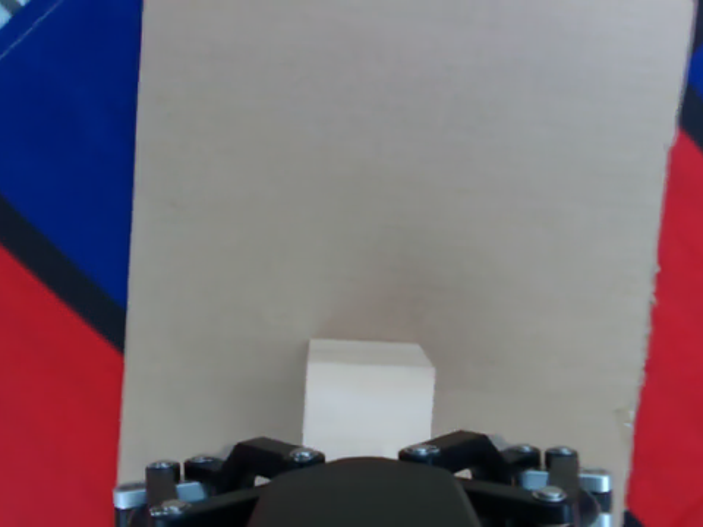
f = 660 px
- the surface at (192,177) observed depth: 14 inches
- lens-to-surface at (369,324) distance: 15 inches
- the surface at (387,352) range from camera: 13 inches
- the surface at (618,240) depth value: 15 inches
- camera depth of the surface at (586,49): 14 inches
- depth to the surface at (114,131): 14 inches
- the surface at (150,302) depth: 14 inches
